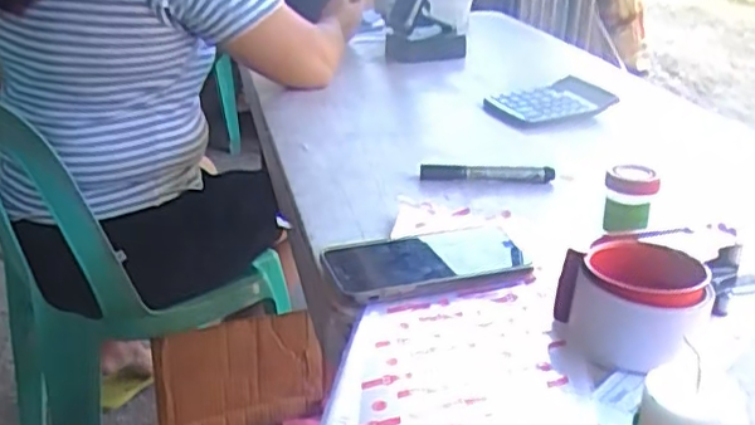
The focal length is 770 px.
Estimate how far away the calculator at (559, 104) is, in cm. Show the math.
Opposite edges: (490, 113), (607, 90)
Physical size ~ 16.7 cm
Size in the image = sqrt((607 - 490)**2 + (113 - 90)**2) = 119 px
Depth = focal length * physical size / size in the image = 770 * 16.7 / 119 = 108.1 cm
